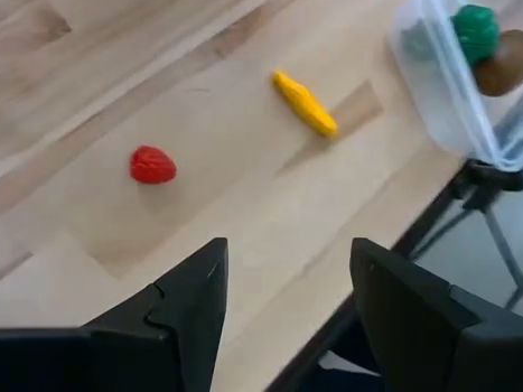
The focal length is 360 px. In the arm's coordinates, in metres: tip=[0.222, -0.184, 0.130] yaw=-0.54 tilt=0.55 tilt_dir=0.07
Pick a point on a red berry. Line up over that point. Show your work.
Red berry: at (152, 168)
Going straight down, the gripper lands at: (178, 214)
Error right in the image ≈ -0.019 m
Error up in the image ≈ 0.030 m
Image right, in the arm's axes = (cos(yaw), sin(yaw)) = (cos(-0.54), sin(-0.54)) = (0.858, -0.514)
Image up, in the arm's axes = (-sin(yaw), cos(yaw)) = (0.514, 0.858)
Move = error right × image right + error up × image up = -0.019 × (0.858, -0.514) + 0.030 × (0.514, 0.858) = (-0.001, 0.036) m
New position = tip + move = (0.222, -0.184) + (-0.001, 0.036) = (0.221, -0.148) m
Distance to move = √((-0.001)² + 0.036²) = 0.036 m
Already lined up (within 0.02 m)? 0.036 ≥ 0.02, so no
